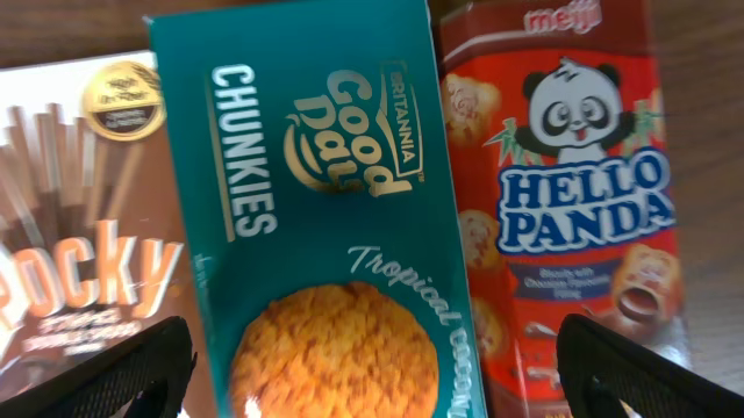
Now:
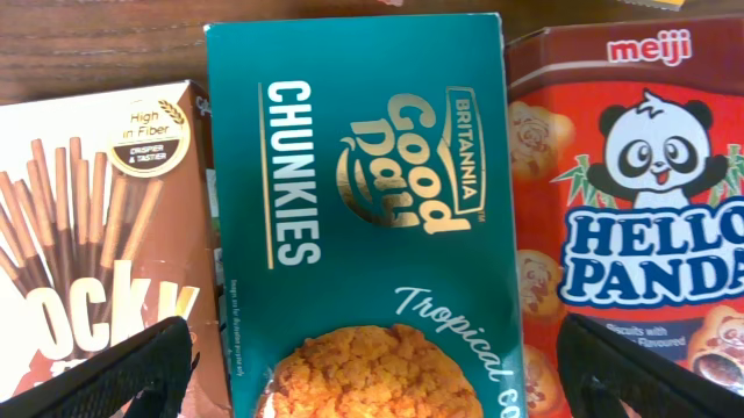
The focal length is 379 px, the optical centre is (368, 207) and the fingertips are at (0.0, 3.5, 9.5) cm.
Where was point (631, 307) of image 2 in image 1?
[561, 252]
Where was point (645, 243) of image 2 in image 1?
[570, 194]
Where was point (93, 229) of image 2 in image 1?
[77, 191]
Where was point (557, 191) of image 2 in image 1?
[489, 153]
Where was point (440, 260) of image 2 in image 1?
[386, 220]
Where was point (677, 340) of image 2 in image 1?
[602, 278]
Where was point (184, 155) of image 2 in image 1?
[163, 119]
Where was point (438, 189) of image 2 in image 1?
[380, 155]
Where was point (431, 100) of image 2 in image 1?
[367, 74]
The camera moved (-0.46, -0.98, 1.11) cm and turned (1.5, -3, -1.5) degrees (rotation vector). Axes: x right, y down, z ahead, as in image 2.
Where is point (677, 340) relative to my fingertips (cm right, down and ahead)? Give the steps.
In image 1: (602, 278)
Lens distortion: small
Without the rotation = (602, 278) rotated by (-1.5, 3, 1.5) degrees = (630, 298)
Parallax in x = 630 - 677 = -47 px
Pixels from centre = 630 - 368 = 262 px
Depth = (focal length * move right - pixels from centre * move ahead) / parallax = (379 * (-0.46) - 262 * 1.11) / (-47) = (-174.34 - 290.82) / (-47) = -465.16 / (-47) = 9.9 cm
Right of the camera = (x - centre x) * depth / focal length = (677 - 368) * 9.9 / 379 = 8.1 cm
Down from the camera = (y - centre y) * depth / focal length = (340 - 207) * 9.9 / 379 = 3.5 cm
From the fingertips = (right, down, depth) - fingertips = (8.1, 3.5, 9.9) - (0.0, 3.5, 9.5) = (8.1, 0.0, 0.4) cm
Between the fingers? no
